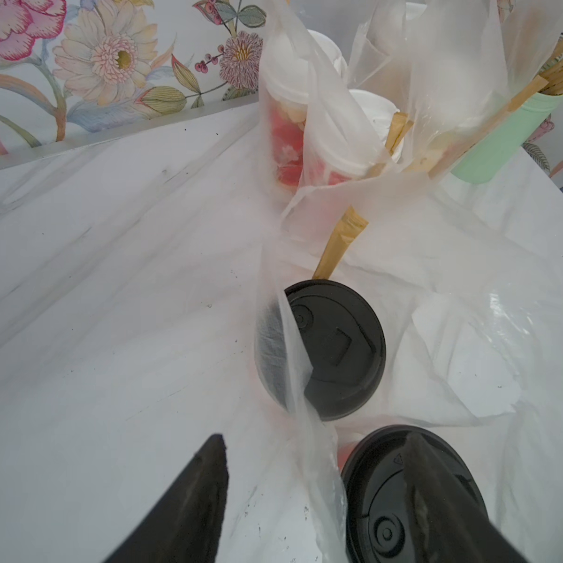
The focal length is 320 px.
Does the bagged stick located at x=341, y=244 appear on the left or right relative to the tool tip?
[a] right [b] left
a

How much approach distance remains between the fingertips and the bagged stick located at x=341, y=244?
[a] 6 cm [b] 8 cm [c] 12 cm [d] 18 cm
c

